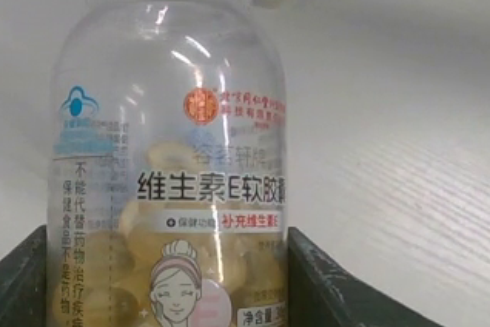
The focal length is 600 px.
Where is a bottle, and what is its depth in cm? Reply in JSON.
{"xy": [167, 287], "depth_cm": 10.6}
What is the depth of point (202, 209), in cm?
10.8
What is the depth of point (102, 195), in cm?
11.3
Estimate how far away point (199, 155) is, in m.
0.110
